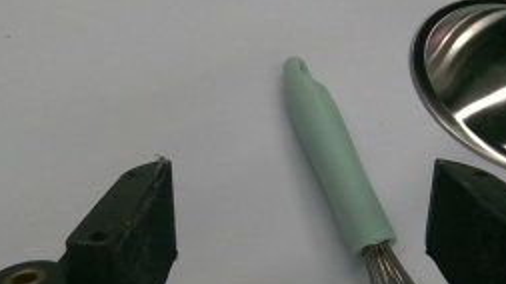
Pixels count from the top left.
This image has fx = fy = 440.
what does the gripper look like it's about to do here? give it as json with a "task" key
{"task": "pick up the utensil with the green handle and metal wires"}
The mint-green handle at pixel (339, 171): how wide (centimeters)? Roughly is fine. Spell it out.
Two centimetres.
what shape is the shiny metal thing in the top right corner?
round, like a bowl
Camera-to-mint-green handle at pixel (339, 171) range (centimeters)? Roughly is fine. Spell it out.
Twenty-one centimetres.
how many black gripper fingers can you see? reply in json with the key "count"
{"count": 2}
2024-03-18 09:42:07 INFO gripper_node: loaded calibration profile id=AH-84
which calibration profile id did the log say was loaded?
the log says calibration profile AH-84 was loaded.
